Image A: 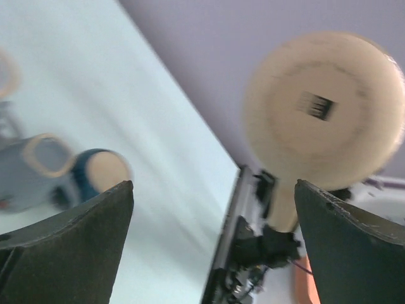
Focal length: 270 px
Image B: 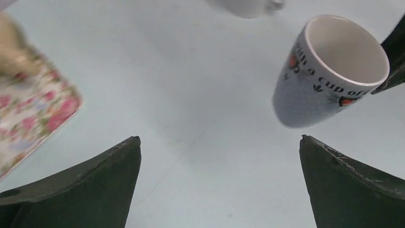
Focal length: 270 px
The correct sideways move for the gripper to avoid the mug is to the left.
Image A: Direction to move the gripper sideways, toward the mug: left.
